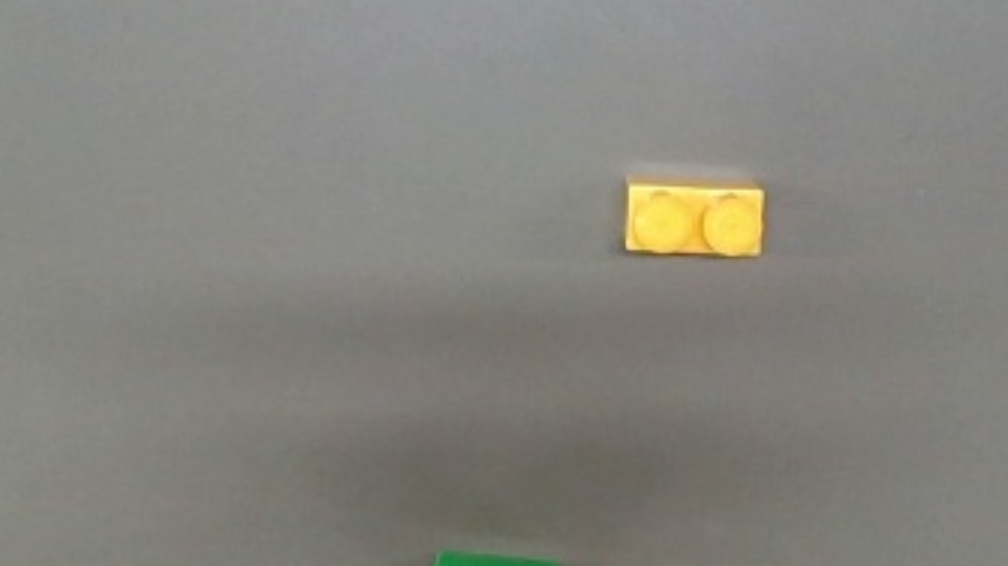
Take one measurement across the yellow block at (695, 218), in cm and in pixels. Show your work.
True size ≈ 6.1 cm
Edges: (626, 215), (761, 222)
Apparent size = sqrt((761 - 626)^2 + (222 - 215)^2) = 135 px
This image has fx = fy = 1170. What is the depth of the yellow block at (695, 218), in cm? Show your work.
Depth = focal length * true size / apparent size = 1170 * 6.1 / 135 = 52.9 cm
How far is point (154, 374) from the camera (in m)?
0.594
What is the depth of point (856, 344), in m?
0.582
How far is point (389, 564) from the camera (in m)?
0.603
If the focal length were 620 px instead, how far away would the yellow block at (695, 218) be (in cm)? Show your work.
Depth = focal length * true size / apparent size = 620 * 6.1 / 135 = 28.0 cm
